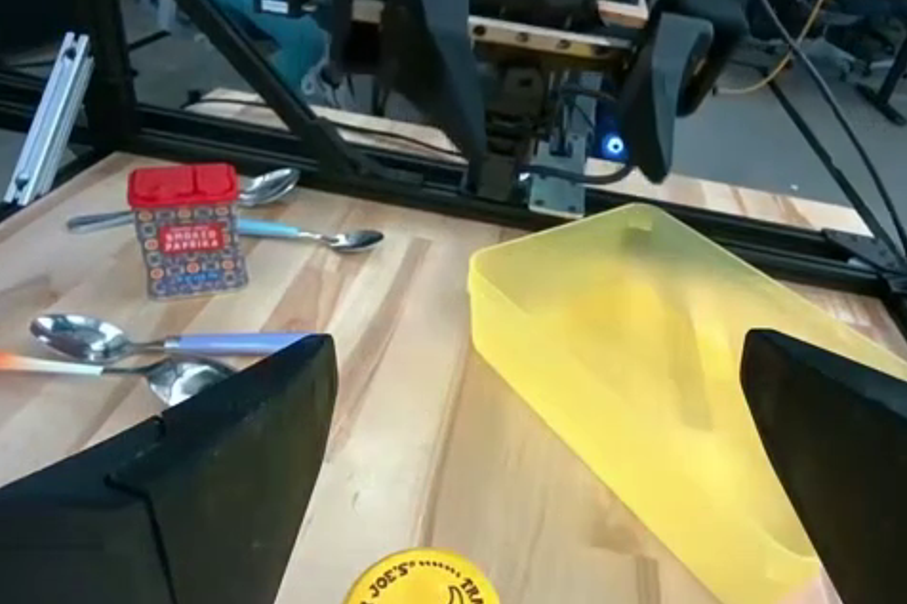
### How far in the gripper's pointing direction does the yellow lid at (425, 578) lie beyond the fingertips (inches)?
1.8 in in the pointing direction.

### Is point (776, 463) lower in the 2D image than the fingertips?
Yes.

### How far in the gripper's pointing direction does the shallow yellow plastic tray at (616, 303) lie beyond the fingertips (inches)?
14.0 in in the pointing direction.

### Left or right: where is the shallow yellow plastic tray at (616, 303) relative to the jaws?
The shallow yellow plastic tray at (616, 303)? right.

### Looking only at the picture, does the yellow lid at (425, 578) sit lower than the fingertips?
Yes.

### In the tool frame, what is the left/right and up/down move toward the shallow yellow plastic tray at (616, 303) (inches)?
Move 3.3 in right and 5.9 in down.

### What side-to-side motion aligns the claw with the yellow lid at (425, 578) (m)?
Something like 0.032 m left.

